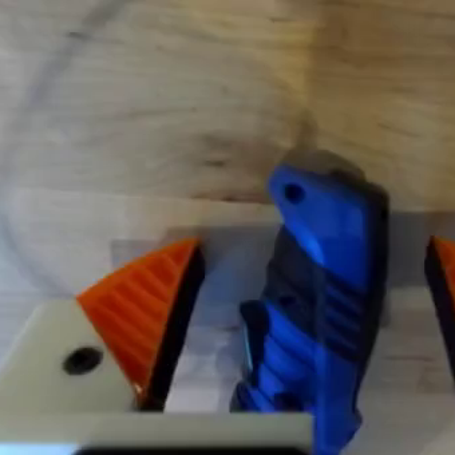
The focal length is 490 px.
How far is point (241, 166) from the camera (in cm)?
19.2
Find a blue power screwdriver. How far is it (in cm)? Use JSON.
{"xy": [312, 319], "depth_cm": 17.6}
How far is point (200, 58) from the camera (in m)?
0.18
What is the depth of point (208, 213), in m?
0.20
